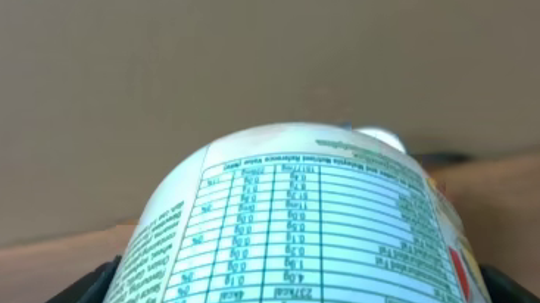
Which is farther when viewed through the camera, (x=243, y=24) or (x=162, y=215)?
(x=243, y=24)

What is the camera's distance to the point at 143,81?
33.3 cm

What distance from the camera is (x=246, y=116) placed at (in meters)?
0.34

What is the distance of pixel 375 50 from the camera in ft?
0.97

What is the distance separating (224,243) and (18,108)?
34.8 centimetres

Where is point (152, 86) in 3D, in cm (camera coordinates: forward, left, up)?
(33.5, 8.1, 4.6)

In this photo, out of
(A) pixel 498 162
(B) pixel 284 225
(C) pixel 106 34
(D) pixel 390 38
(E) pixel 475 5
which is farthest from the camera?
(A) pixel 498 162

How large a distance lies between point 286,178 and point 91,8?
266 millimetres

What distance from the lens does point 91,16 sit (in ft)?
0.99

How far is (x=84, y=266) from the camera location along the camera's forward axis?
43.2 centimetres

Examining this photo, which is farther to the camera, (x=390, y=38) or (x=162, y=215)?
(x=390, y=38)

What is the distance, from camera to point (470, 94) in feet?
1.01

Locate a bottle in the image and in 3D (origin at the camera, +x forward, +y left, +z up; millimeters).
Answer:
(305,233), at (68, -5, -11)

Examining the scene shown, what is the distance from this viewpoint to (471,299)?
72 millimetres

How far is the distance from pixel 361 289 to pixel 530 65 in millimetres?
283

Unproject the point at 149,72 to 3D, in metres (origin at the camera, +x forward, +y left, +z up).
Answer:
(0.327, 0.082, 0.054)

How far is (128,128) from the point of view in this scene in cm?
36.5

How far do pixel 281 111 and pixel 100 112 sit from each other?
13.4cm
